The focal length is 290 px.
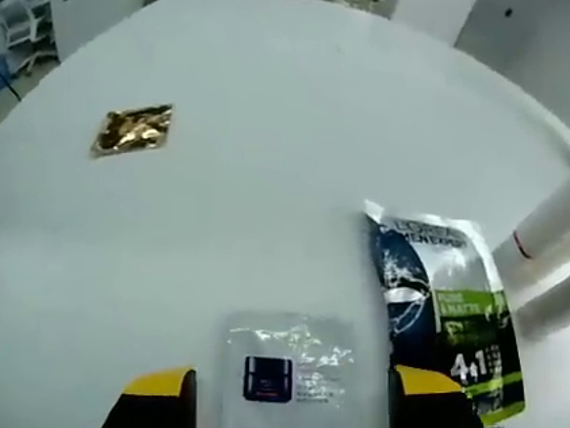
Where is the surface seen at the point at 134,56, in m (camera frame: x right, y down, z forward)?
(-0.201, -0.222, 0.308)

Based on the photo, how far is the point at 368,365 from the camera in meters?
0.129

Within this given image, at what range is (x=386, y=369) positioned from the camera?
0.422 ft

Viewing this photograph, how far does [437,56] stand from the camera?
602 millimetres

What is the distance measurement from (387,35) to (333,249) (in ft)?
2.187

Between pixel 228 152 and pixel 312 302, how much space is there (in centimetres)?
12.4

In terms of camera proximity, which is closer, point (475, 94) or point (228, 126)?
point (228, 126)

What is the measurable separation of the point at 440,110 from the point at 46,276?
1.510ft

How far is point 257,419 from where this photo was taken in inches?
4.16

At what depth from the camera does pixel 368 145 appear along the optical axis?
0.798 feet

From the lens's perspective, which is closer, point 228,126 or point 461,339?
point 461,339

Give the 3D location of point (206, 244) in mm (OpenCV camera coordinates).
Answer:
(-44, 17, 157)

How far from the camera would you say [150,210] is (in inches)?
6.50

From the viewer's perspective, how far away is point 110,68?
28.4 centimetres

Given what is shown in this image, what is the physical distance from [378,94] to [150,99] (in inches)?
10.11

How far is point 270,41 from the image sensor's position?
1.243 ft

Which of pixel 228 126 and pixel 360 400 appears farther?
pixel 228 126
